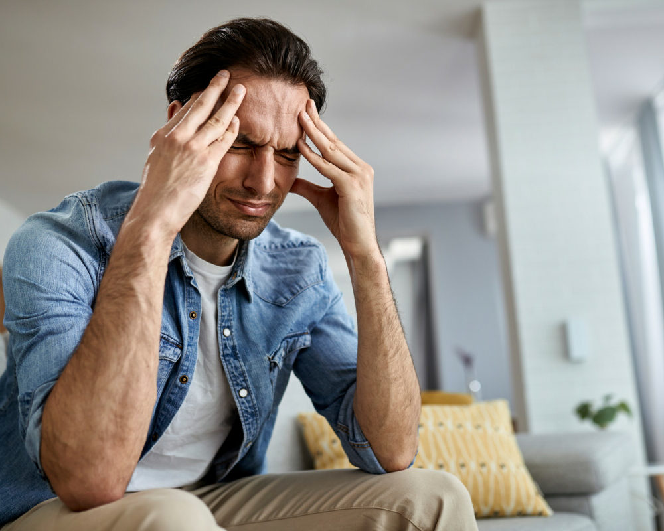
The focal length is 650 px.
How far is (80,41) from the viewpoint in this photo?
3.86 meters

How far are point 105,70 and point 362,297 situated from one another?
12.0ft

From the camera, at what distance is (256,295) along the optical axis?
1.26m

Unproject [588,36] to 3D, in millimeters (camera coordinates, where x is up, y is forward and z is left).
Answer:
(1410, 4020, -1582)

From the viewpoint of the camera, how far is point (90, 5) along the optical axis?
3.51 m

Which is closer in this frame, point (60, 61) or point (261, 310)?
point (261, 310)

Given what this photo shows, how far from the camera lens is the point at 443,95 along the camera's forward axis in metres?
4.76

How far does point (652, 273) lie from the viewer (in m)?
5.13

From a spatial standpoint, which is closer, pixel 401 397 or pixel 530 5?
pixel 401 397

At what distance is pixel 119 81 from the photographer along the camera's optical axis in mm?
4371

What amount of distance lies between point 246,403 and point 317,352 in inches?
7.5

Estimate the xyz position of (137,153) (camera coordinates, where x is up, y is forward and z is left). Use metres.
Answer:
(1.00, 5.80, 1.73)

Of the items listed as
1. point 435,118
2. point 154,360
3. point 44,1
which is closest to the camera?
point 154,360

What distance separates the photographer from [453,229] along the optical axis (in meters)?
7.97

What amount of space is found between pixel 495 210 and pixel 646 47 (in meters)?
1.72

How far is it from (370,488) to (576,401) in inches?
95.2

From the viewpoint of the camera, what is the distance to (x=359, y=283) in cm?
117

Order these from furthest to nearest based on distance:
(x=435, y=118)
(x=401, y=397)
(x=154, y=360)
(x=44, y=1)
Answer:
(x=435, y=118)
(x=44, y=1)
(x=401, y=397)
(x=154, y=360)

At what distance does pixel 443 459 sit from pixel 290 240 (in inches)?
33.0

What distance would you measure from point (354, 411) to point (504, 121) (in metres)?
2.56

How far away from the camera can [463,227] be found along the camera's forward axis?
314 inches

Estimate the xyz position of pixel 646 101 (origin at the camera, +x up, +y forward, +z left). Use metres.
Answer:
(1.26, 5.02, -2.42)
